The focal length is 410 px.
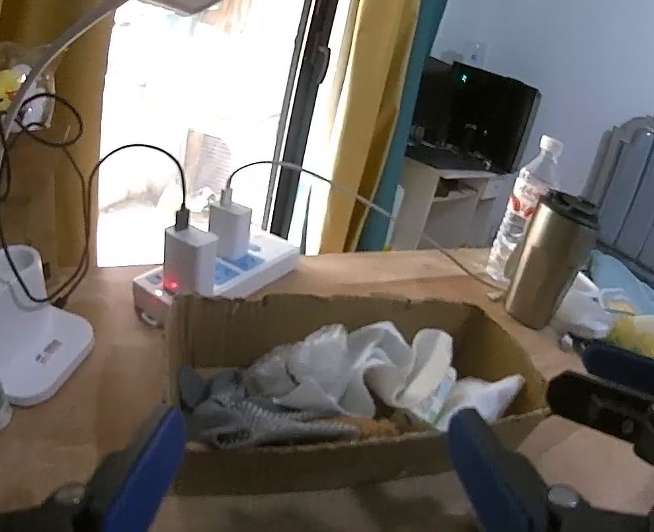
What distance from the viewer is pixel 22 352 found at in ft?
0.787

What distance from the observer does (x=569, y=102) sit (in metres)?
1.737

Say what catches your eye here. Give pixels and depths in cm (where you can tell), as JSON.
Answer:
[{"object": "cardboard box", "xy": [349, 317]}, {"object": "white desk lamp", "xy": [18, 317], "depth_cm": 23.6}]

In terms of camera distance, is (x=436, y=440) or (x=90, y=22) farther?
(x=436, y=440)

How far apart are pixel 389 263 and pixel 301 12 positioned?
956 millimetres

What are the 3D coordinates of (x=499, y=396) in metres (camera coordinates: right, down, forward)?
(0.128, 0.093, 0.267)

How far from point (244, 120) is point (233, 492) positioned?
161.8 centimetres

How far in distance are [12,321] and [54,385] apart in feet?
0.190

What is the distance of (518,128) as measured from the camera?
1.673m

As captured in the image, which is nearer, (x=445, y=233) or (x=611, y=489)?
(x=611, y=489)

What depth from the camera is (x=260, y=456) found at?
17.7 centimetres

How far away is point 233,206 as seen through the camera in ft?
1.320

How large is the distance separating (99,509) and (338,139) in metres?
1.005

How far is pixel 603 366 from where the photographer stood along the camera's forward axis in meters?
0.174

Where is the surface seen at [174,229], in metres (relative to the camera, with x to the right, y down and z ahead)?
(-0.125, -0.032, 0.320)

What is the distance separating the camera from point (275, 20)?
1374mm

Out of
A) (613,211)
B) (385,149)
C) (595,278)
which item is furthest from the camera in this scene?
(613,211)

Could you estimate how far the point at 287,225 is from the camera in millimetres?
1434
